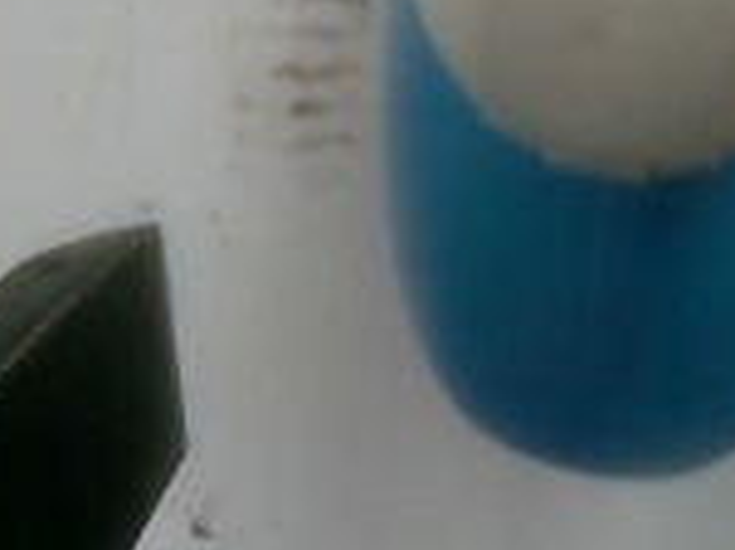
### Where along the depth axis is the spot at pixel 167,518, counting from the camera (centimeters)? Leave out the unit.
34.5

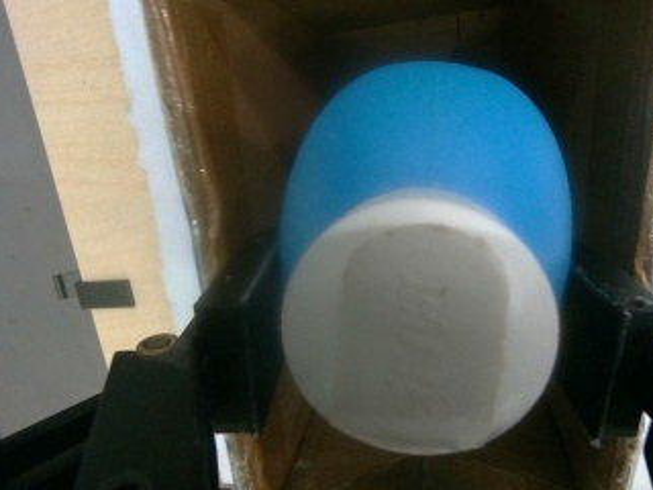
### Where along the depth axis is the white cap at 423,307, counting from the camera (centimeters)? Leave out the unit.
6.6

